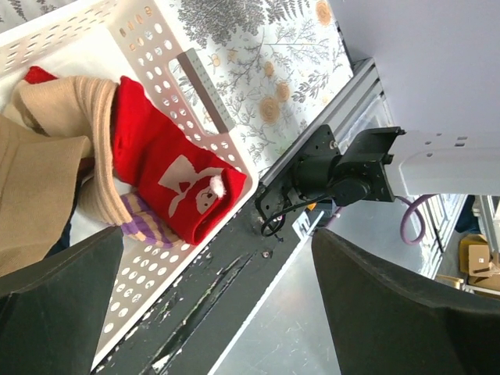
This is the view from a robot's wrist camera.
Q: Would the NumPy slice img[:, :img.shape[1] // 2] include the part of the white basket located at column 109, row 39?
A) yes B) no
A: A
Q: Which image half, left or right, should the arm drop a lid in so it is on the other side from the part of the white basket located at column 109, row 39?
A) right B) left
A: A
